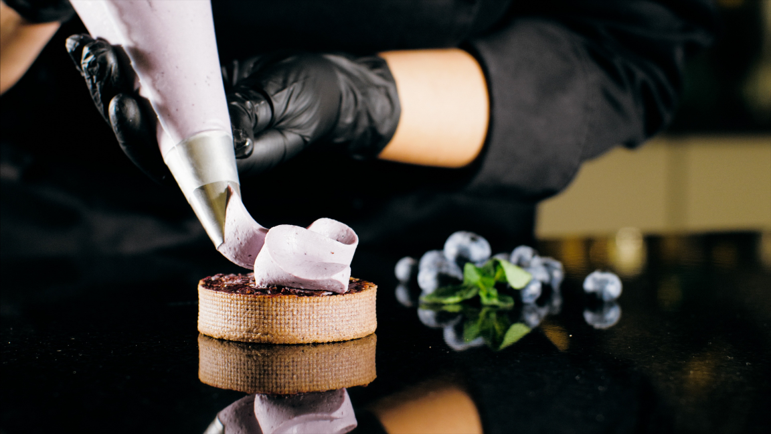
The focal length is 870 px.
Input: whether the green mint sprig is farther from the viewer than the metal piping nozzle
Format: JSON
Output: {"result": true}
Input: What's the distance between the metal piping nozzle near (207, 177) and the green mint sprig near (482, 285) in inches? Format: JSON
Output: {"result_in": 5.9}
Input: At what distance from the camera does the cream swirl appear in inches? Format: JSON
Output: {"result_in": 14.0}
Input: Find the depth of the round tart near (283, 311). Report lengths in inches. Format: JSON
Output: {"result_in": 13.9}
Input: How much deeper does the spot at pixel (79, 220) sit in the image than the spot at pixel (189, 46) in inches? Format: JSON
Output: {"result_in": 10.1}
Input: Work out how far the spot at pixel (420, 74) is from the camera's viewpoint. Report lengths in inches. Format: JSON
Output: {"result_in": 23.9}
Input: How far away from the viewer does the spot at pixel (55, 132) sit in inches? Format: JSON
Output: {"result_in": 24.0}
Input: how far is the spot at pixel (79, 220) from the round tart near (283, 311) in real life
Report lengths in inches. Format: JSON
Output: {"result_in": 13.1}
